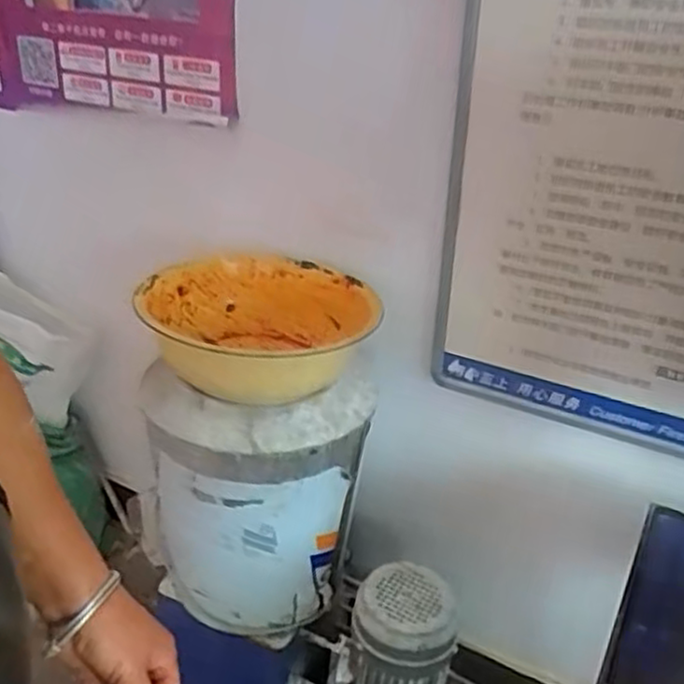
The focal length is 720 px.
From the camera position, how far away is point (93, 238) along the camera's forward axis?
148.9 cm

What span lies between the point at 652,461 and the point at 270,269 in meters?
0.654

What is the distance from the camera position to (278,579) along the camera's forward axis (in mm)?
1089

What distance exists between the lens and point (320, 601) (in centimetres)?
116.7

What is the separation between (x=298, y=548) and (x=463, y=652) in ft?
1.646

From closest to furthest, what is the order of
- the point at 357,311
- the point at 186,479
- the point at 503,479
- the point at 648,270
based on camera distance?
the point at 648,270 → the point at 186,479 → the point at 357,311 → the point at 503,479

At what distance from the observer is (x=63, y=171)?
4.761 feet

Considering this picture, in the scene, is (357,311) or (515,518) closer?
(357,311)

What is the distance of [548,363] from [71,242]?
1.003 metres

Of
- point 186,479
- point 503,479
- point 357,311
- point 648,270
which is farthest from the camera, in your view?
point 503,479

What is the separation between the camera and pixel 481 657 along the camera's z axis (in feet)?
4.416

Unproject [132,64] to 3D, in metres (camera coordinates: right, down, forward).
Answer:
(-0.360, -0.475, 1.228)

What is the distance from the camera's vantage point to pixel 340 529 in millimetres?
1114

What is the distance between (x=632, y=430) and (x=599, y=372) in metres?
0.097

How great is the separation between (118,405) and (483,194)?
910 millimetres

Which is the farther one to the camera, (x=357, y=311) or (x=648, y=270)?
(x=357, y=311)

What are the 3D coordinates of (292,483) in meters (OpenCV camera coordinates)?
(-0.067, 0.194, 0.982)

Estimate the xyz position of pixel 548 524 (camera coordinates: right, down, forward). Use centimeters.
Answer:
(35.5, 31.5, 123.3)

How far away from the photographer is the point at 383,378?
1.220 m

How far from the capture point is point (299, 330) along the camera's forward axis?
1.158 meters

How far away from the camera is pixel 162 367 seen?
102.4 cm

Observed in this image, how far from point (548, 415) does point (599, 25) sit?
0.542 meters

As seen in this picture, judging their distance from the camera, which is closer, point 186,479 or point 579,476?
point 186,479
